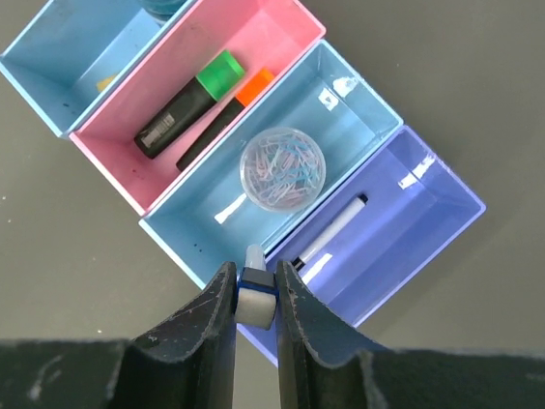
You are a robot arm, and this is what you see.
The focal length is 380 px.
**How far off is the point at (242,19) from whoever took this picture? I need it in centimeters. Format: JSON**
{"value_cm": 29.9}

**how far away is the point at (171,324) from the point at (285,195)
I need it in centimeters. Format: JSON**
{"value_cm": 19.1}

**Give me the depth of the point at (81,15). I need it in centimeters. Format: JSON**
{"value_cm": 27.8}

**hey which is further back, the point at (285,195) or the point at (216,284)
Format: JSON**
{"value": "point at (285,195)"}

**Camera distance of the point at (171,324)? I need it in centimeters. Format: JSON**
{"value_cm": 8.5}

**Estimate how far from the lens the point at (186,108) is. I need it in centimeters. Format: JSON**
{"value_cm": 30.2}

**Looking at this photo, what's the depth of the point at (507,336)? I need it in centimeters. Format: JSON**
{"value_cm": 30.5}

